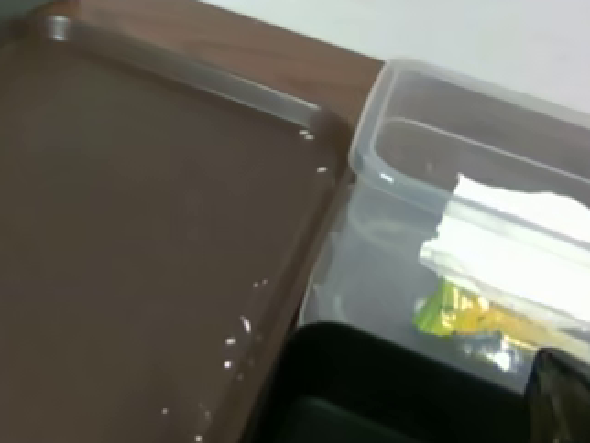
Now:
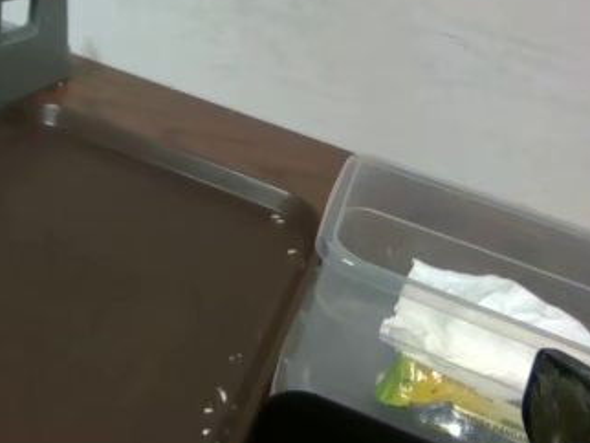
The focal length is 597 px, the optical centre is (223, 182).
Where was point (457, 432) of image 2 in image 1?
[505, 364]
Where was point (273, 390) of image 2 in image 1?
[302, 320]
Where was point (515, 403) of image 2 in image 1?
[570, 331]
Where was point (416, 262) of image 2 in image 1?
[462, 178]
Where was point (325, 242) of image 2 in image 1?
[360, 156]
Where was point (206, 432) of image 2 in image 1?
[227, 365]
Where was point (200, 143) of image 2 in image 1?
[223, 56]
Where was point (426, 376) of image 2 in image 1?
[471, 303]
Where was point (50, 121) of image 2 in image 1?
[60, 36]
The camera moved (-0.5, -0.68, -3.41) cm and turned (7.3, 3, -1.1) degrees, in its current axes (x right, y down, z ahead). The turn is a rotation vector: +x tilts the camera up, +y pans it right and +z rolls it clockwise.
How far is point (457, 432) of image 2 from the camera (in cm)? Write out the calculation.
Same point in image 1: (505, 364)
Lens distortion: small
With the camera's turn undone = (505, 364) rotated by (-7.3, -3, 1.1) degrees = (476, 451)
Disparity in x = 476 − 457 = 19 px
Pixels from centre = 476 − 223 = 253 px
Depth = (focal length × move right − pixels from centre × move ahead) / disparity = (597 × (-0.5) − 253 × (-3.41)) / 19 = (-298.5 − (-862.73)) / 19 = 564.23 / 19 = 29.7 cm
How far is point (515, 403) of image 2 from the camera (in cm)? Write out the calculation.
Same point in image 1: (570, 331)
Lens distortion: small
With the camera's turn undone = (570, 331) rotated by (-7.3, -3, 1.1) degrees = (539, 416)
Disparity in x = 539 − 515 = 24 px
Pixels from centre = 539 − 223 = 316 px
Depth = (focal length × move right − pixels from centre × move ahead) / disparity = (597 × (-0.5) − 316 × (-3.41)) / 24 = (-298.5 − (-1077.56)) / 24 = 779.06 / 24 = 32.5 cm
